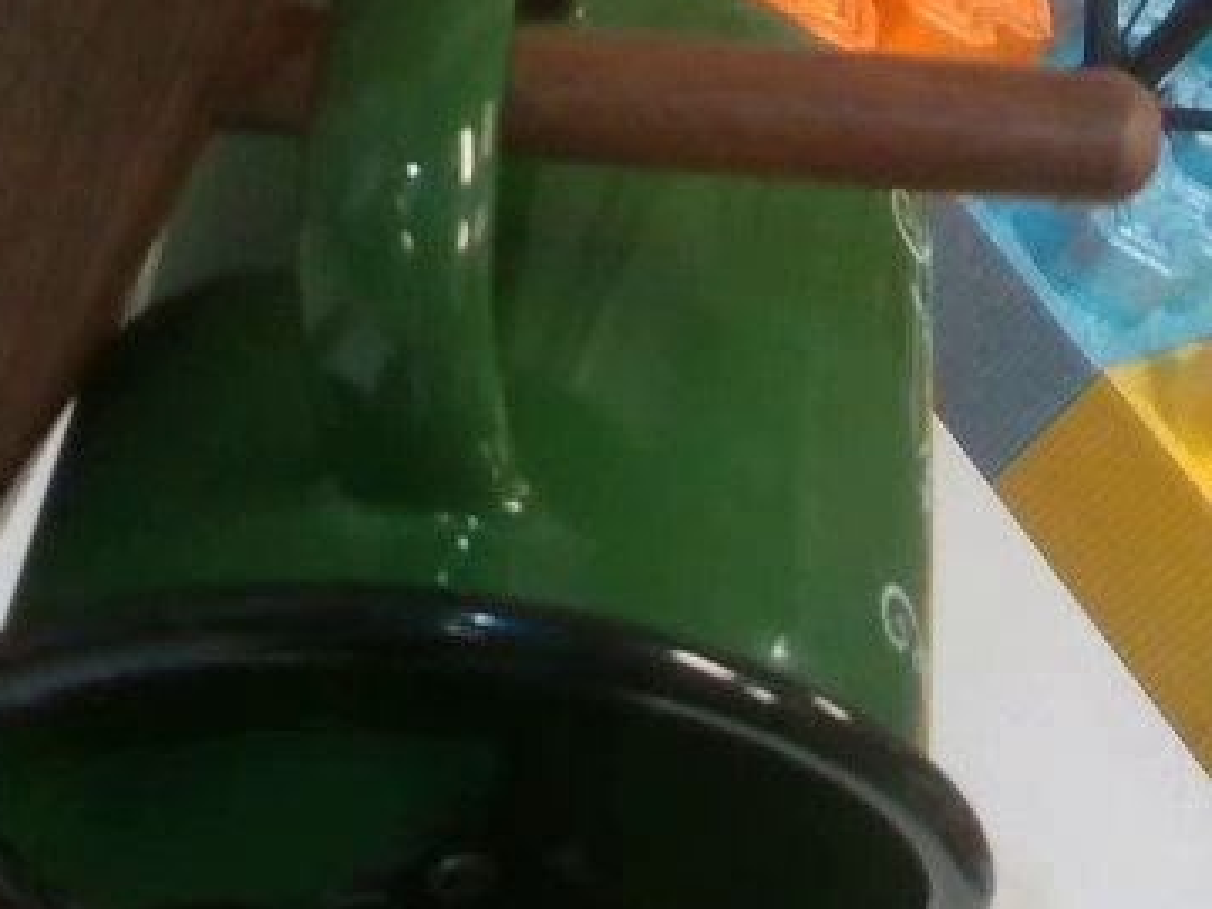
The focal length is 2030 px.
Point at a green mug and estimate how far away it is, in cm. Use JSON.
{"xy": [486, 520], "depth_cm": 14.4}
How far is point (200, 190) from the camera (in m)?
0.171
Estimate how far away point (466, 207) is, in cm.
13.3
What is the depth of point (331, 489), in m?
0.146
